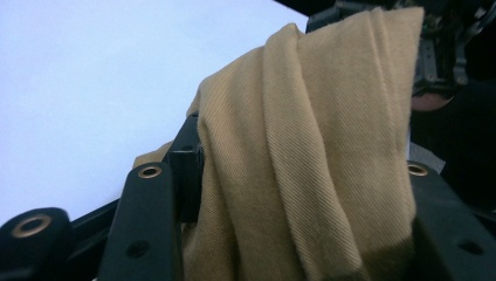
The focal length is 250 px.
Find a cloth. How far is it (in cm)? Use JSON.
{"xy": [310, 152], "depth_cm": 6.4}
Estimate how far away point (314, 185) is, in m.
0.06
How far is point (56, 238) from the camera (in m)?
0.05
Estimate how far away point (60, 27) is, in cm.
27.1
